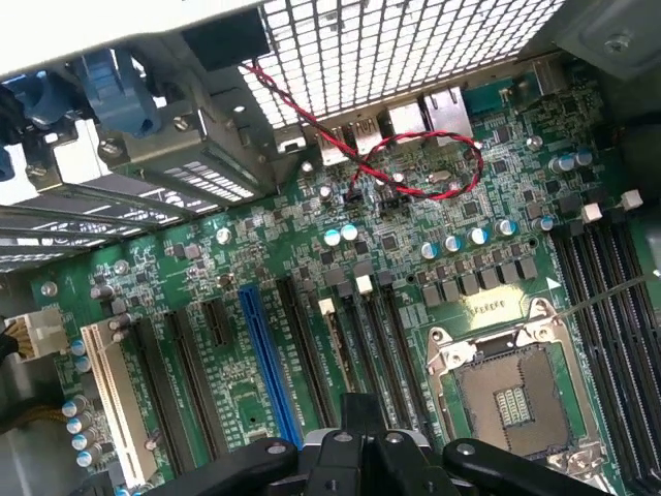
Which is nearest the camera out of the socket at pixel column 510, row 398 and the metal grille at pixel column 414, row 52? metal grille
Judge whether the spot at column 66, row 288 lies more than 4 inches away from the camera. yes
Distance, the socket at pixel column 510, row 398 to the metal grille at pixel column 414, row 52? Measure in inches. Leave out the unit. 7.0
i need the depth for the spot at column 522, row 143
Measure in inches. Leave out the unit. 8.4
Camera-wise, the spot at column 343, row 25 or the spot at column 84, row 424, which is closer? spot at column 343, row 25
